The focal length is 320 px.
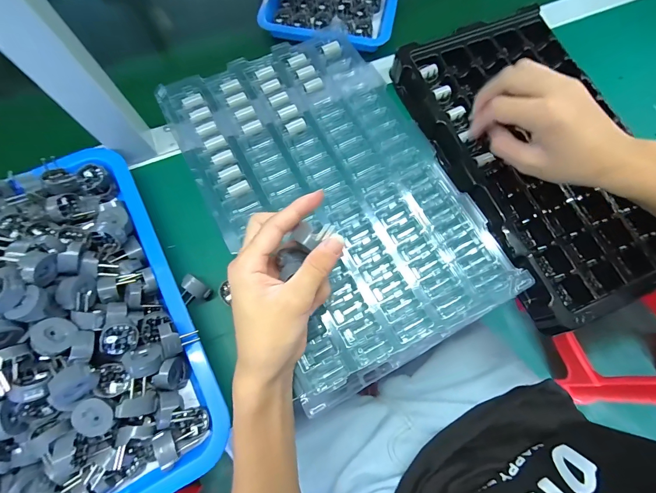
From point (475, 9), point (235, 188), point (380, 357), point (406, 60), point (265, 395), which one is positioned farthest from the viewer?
point (475, 9)

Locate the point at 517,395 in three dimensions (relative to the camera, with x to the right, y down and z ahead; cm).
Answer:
(23.4, 18.4, 38.6)

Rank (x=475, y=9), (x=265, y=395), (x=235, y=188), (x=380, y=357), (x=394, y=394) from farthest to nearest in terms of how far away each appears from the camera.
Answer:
(x=475, y=9) → (x=394, y=394) → (x=235, y=188) → (x=380, y=357) → (x=265, y=395)

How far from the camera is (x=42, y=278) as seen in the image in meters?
0.266

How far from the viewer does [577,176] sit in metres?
0.267

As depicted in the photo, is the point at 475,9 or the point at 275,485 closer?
the point at 275,485

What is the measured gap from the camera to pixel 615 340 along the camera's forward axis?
3.143 ft

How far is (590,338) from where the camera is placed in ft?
3.188

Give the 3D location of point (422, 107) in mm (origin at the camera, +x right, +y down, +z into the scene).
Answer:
(111, -161, 378)

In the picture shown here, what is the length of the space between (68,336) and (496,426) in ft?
1.425

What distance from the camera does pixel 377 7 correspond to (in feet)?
1.504

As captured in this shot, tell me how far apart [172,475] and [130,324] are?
128 mm

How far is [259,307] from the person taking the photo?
22.4 centimetres

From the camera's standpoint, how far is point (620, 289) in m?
0.304

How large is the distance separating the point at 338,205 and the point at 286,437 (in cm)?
21.8

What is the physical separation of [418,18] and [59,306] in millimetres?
1967

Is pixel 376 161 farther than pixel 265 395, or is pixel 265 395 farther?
pixel 376 161

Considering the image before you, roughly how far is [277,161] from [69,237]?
0.205 meters

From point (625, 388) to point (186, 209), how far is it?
40.03 inches

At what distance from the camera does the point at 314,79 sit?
37.5cm

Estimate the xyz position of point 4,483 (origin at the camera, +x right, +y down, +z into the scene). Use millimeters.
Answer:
(-261, 192, 269)

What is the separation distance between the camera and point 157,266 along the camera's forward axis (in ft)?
1.019

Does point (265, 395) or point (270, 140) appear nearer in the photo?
point (265, 395)
